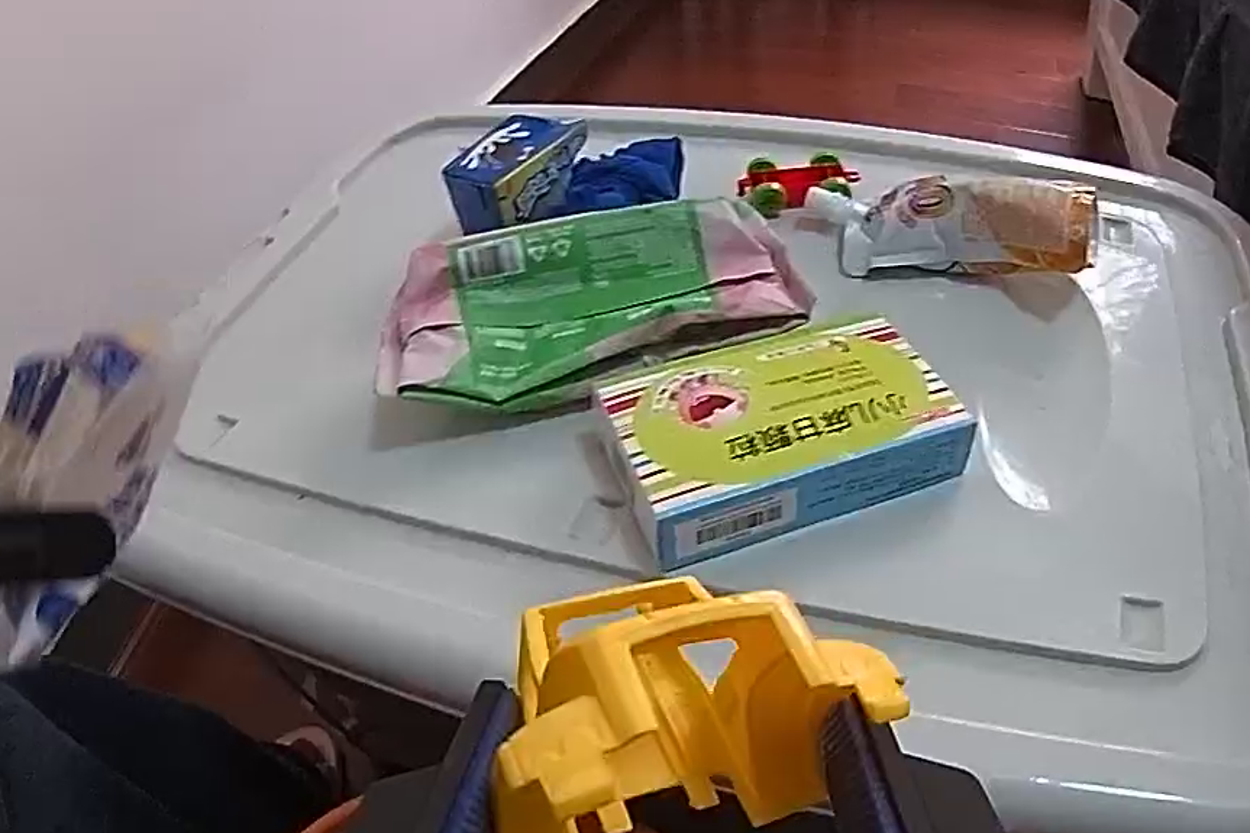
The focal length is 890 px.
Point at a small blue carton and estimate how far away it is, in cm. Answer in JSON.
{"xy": [509, 174], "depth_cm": 48.2}
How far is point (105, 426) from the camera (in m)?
0.176
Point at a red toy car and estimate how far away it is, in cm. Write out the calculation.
Location: (798, 187)
Endpoints: (737, 189), (857, 180)
Span in the image = sqrt((857 - 737)**2 + (189 - 180)**2) = 120 px
True span ~ 7.2 cm
Distance from the camera = focal length * true span / span in the image = 890 * 7.2 / 120 = 53.4 cm
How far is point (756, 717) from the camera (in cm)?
11.2
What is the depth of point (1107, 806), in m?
0.265
